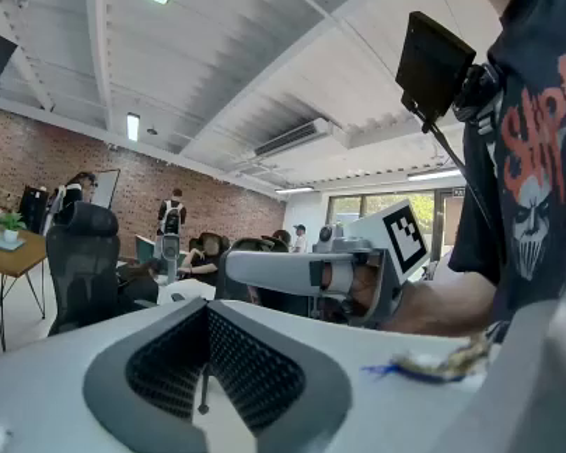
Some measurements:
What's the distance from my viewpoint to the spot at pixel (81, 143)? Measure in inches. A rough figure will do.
approx. 110 in
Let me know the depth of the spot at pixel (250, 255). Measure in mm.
approx. 167 mm
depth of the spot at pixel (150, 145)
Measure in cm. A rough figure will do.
approx. 380 cm
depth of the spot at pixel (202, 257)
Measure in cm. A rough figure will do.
approx. 243 cm
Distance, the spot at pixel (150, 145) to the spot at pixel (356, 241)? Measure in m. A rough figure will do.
approx. 4.97 m
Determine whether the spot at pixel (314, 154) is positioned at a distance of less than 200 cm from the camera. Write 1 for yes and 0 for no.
0
